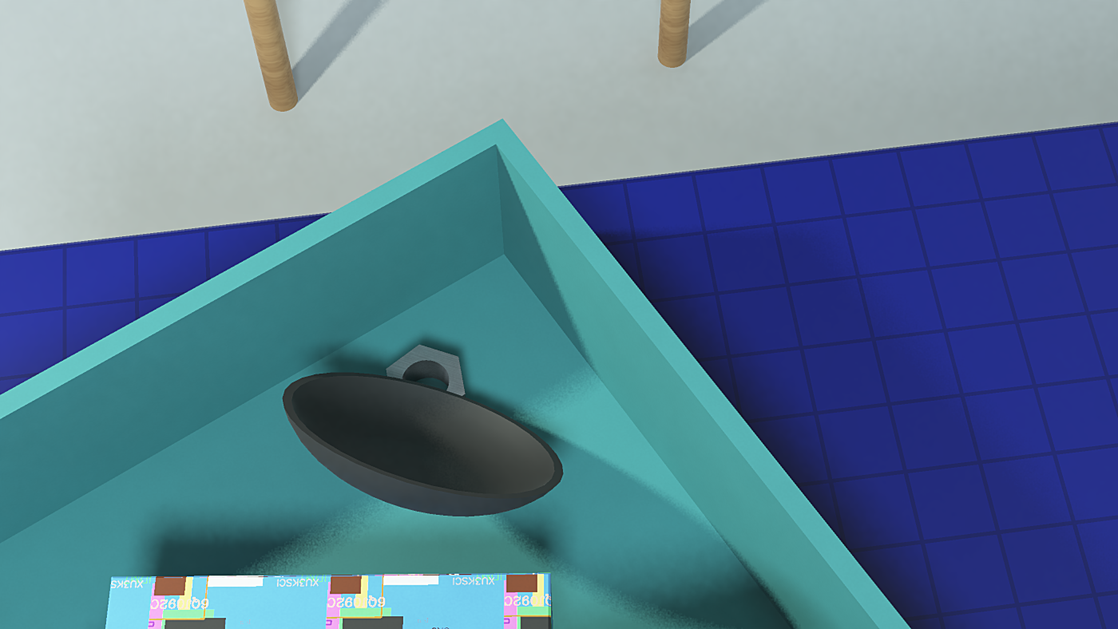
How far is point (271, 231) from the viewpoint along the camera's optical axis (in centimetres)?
69.8

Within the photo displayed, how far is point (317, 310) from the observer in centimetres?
64.0

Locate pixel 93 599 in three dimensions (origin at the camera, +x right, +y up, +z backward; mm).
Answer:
(-157, -96, -624)

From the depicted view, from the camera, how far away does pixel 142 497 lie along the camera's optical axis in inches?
25.27

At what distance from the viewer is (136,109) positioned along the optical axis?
1791mm

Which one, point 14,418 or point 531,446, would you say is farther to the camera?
point 531,446

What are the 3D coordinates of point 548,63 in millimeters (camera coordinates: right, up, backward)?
(-11, 245, -1812)

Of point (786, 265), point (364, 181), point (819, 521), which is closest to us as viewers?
point (819, 521)

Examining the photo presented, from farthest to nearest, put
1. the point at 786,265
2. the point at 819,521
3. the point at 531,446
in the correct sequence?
the point at 786,265, the point at 531,446, the point at 819,521

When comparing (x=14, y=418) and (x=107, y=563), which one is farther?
(x=107, y=563)

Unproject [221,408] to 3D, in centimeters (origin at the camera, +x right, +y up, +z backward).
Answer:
(-11.9, -3.3, -65.2)

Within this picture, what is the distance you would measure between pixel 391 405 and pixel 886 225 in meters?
0.201

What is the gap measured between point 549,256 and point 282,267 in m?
0.093

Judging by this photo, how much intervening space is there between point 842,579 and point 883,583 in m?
0.084

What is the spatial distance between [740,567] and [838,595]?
73 millimetres

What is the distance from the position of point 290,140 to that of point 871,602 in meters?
1.299

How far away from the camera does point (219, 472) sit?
64.6cm

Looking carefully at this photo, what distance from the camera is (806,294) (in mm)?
681

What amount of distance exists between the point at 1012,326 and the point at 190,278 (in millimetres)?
302

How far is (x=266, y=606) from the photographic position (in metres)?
0.568

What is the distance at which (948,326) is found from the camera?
2.212 ft

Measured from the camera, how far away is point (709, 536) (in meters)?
0.632
